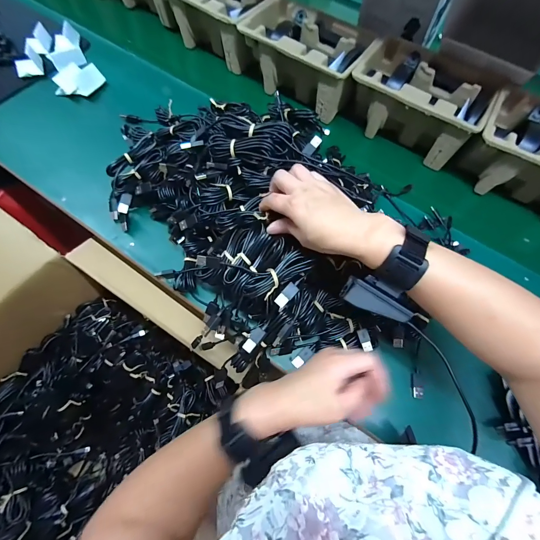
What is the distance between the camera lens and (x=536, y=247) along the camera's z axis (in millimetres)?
507

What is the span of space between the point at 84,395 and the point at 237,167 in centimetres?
49.4

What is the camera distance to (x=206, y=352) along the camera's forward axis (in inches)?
17.17

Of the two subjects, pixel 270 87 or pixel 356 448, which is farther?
pixel 270 87

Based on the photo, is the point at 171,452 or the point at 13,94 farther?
the point at 13,94

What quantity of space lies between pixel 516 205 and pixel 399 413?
427 millimetres

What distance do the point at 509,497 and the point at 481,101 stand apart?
56.7 centimetres

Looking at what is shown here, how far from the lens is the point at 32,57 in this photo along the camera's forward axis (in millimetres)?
569

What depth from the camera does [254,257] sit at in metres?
0.357

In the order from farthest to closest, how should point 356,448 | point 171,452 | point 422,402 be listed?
1. point 422,402
2. point 171,452
3. point 356,448

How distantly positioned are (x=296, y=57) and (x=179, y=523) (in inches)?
25.26

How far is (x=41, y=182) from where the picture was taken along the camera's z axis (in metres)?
0.493

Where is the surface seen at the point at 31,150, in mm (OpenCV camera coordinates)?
(-430, -218, 524)

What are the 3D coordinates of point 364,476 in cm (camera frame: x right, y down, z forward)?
(7.1, 15.3, 21.3)

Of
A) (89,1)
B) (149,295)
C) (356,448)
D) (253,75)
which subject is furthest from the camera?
(89,1)

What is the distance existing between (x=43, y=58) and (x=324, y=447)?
85.5 cm

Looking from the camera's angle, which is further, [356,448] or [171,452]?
[171,452]

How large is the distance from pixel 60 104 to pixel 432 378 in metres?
0.804

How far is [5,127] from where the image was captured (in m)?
0.538

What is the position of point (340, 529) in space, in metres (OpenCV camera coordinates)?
(0.044, 0.161, 0.180)

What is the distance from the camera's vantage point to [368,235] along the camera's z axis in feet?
0.874

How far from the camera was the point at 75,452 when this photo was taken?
0.553m

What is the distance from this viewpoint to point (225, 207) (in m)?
0.404
